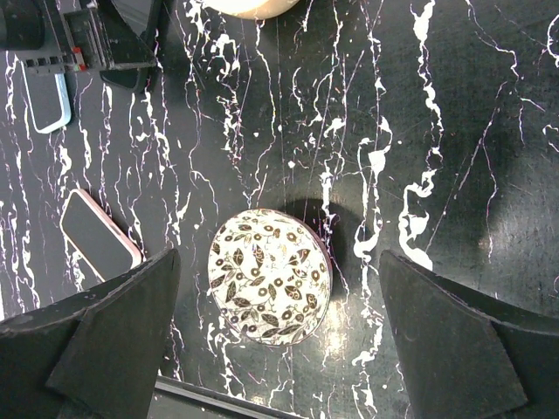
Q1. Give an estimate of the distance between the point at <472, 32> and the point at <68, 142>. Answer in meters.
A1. 0.501 m

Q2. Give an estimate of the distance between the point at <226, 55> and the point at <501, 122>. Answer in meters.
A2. 0.256 m

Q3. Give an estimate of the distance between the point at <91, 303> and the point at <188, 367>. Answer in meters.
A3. 0.373 m

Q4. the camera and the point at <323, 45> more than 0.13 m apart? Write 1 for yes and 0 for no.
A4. 1

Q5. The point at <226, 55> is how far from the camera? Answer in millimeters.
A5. 345 mm

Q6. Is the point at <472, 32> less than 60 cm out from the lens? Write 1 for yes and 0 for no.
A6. 1

